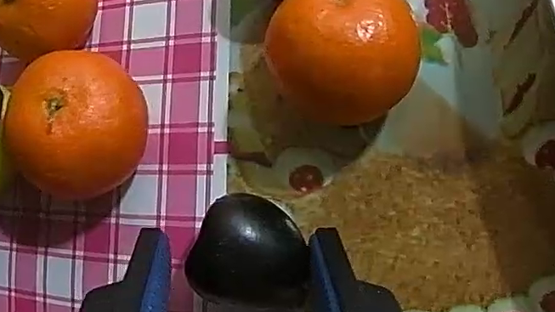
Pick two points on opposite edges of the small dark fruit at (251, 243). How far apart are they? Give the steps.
Actual size ≈ 2.5 cm
Edges: (243, 304), (258, 196)
Size in pixels = √((258 − 243)² + (304 − 196)²) = 109 px
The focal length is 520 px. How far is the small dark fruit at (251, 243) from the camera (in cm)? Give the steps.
Depth = focal length × actual size ÷ size in pixels = 520 × 2.5 ÷ 109 = 11.9 cm
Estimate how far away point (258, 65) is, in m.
0.145
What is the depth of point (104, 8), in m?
0.163
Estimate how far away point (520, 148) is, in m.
0.119
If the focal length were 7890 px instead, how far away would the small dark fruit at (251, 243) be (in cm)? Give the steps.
Depth = focal length × actual size ÷ size in pixels = 7890 × 2.5 ÷ 109 = 181.0 cm
